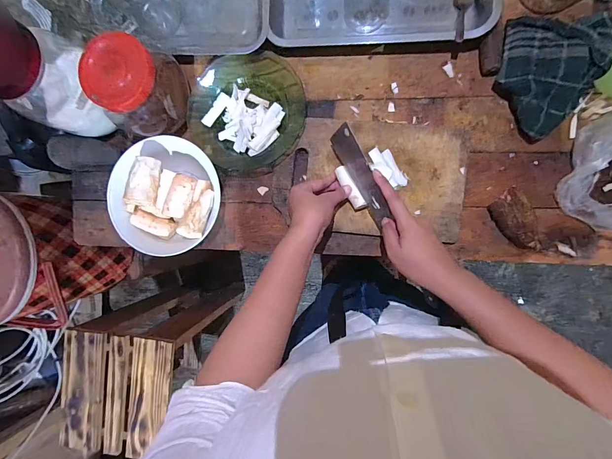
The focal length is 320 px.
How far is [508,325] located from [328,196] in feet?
0.858

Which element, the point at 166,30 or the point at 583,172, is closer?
the point at 583,172

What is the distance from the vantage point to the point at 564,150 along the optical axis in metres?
0.487

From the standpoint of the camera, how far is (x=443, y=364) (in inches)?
8.79

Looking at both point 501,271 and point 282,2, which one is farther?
point 501,271

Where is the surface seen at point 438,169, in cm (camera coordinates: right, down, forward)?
(20.7, -9.3, 50.3)

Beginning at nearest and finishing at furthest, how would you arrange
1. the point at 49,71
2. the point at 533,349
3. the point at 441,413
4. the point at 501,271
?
1. the point at 441,413
2. the point at 533,349
3. the point at 49,71
4. the point at 501,271

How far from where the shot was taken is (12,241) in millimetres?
612

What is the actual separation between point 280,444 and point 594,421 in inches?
6.78

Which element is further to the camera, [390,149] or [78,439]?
[78,439]

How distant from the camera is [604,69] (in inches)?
17.05

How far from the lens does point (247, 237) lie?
1.854ft

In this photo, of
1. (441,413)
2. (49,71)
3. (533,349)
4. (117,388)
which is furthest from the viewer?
(117,388)

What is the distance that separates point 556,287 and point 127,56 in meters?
1.452

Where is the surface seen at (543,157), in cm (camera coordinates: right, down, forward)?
(36.4, -11.0, 49.5)

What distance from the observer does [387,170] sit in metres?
0.511

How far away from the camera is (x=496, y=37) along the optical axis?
47.2 cm

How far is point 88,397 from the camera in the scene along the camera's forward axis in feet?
2.602

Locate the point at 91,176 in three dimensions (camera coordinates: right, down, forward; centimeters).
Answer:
(-39.5, -9.8, 59.6)

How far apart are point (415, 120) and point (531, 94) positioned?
15.5 cm

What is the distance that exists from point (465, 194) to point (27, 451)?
1556mm

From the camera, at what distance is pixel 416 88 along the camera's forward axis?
1.700 feet

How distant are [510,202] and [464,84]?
0.658 feet
